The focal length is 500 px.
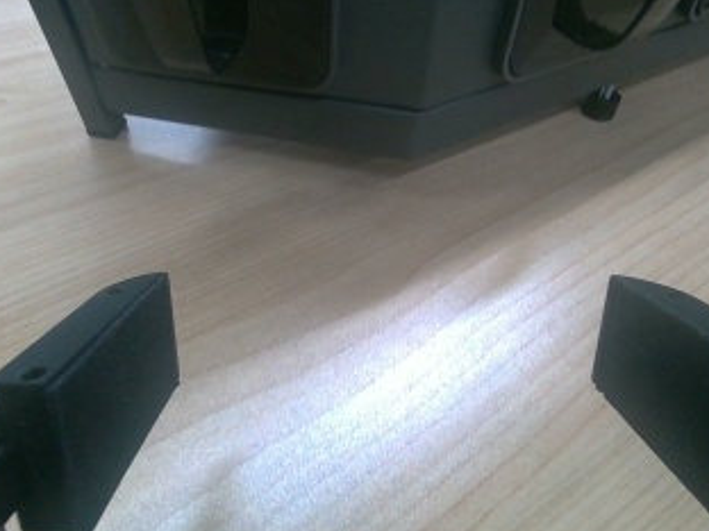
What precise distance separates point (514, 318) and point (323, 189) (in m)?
0.11

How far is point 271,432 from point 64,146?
0.19 m

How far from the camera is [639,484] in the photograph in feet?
0.51

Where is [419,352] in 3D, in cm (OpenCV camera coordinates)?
(2.3, 3.2, 17.8)

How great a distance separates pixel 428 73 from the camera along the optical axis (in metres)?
0.19

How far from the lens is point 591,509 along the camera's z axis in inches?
5.78

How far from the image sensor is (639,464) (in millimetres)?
158

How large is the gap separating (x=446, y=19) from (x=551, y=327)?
0.12 meters

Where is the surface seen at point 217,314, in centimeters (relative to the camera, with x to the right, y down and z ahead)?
(-5.2, 1.9, 18.6)

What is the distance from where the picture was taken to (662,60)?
11.92 inches

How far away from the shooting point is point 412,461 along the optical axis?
0.499ft

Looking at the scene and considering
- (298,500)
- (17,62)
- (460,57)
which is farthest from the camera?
(17,62)

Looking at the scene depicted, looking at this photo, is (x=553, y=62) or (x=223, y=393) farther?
(x=553, y=62)

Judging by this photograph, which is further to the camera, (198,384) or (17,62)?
(17,62)

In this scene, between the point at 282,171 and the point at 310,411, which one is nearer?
the point at 310,411

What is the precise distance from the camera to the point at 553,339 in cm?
18.8

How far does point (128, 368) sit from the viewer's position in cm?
8.1

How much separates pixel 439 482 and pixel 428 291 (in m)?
0.07

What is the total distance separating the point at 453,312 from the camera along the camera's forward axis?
19.2 centimetres

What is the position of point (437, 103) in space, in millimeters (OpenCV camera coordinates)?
(34, -68, 206)

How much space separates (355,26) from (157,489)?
0.17 meters

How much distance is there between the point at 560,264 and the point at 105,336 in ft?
0.62

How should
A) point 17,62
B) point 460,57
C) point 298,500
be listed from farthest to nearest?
point 17,62 → point 460,57 → point 298,500
